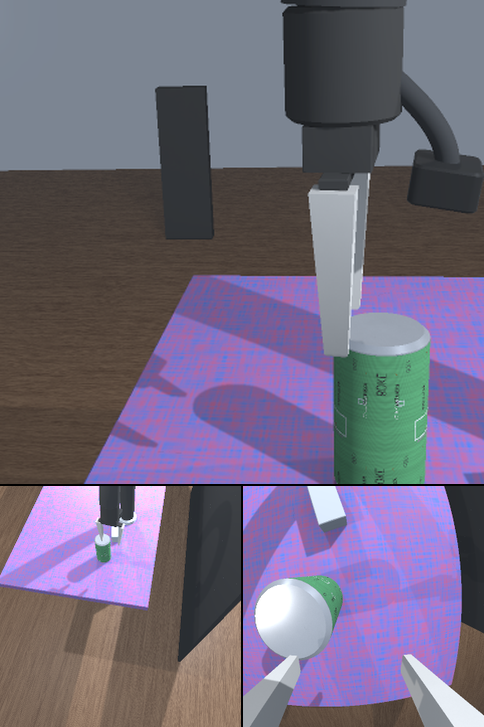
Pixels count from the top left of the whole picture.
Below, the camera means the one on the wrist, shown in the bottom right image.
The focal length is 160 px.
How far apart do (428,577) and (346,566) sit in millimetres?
126

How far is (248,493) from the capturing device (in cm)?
17.4

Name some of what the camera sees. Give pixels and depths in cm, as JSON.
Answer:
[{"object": "block", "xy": [325, 500], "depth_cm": 16.0}, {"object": "can", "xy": [298, 615], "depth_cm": 10.4}]

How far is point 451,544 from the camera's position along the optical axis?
219 millimetres

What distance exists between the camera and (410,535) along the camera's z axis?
8.37 inches

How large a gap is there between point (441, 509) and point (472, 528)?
380 mm

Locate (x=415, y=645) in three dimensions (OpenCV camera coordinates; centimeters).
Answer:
(8.8, 6.5, 25.0)

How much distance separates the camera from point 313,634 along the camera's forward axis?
0.107 meters

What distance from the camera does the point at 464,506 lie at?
1.411 feet

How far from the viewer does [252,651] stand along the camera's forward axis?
0.236 metres

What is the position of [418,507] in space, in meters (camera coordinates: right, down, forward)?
(0.090, -0.152, 0.203)

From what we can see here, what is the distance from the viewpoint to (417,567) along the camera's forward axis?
0.223 m

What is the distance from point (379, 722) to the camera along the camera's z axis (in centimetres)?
121.7
